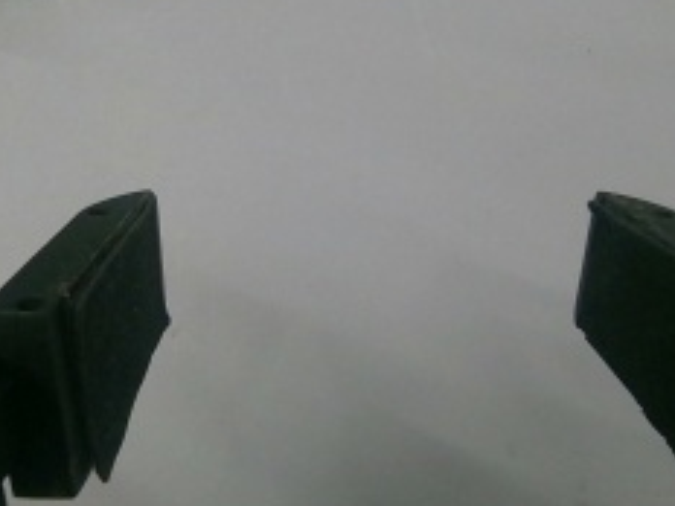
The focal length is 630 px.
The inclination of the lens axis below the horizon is 52 degrees.
